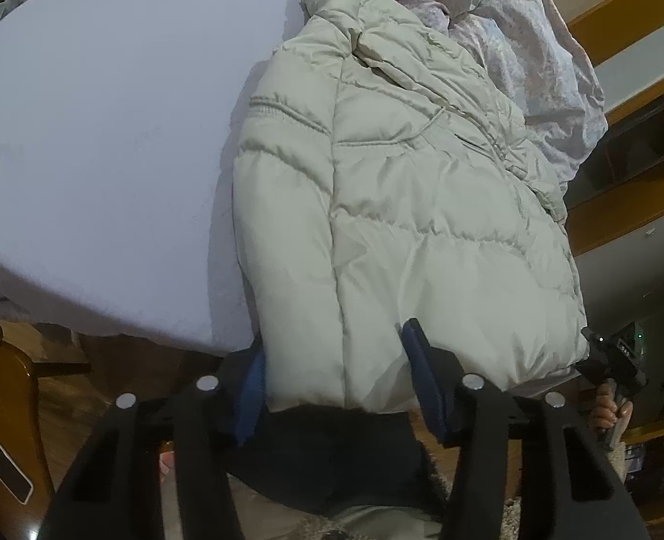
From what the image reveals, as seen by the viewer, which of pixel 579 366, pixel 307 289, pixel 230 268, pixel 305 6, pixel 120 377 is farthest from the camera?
pixel 120 377

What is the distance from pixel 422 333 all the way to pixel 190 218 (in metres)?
0.111

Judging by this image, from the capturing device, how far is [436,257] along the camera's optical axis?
0.127 meters

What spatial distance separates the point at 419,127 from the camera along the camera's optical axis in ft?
0.546

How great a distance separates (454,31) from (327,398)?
2.039ft

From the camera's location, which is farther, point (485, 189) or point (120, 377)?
point (120, 377)

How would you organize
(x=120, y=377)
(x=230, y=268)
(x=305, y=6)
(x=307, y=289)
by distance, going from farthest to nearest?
(x=120, y=377) > (x=305, y=6) > (x=230, y=268) > (x=307, y=289)

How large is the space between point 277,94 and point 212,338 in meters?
0.131

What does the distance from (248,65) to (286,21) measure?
0.399ft

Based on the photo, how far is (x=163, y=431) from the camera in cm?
6.4

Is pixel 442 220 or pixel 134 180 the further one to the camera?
pixel 442 220

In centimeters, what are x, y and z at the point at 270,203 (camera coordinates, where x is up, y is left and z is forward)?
(2.7, 2.5, 11.3)

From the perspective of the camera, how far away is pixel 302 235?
111 millimetres

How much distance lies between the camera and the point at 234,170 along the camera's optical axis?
0.129 metres

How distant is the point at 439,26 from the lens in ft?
1.184

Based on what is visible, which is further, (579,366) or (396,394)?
(579,366)

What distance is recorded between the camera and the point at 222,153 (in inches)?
5.49

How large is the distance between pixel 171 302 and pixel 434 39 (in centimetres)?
37.9

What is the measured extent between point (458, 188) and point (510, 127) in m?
0.330

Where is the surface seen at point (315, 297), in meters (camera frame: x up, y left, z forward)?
(-0.010, 0.006, 0.101)

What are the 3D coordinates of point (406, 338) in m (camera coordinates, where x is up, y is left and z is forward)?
(-0.026, -0.028, 0.105)

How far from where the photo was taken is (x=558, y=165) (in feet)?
1.875

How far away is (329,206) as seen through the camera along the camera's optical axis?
0.124m
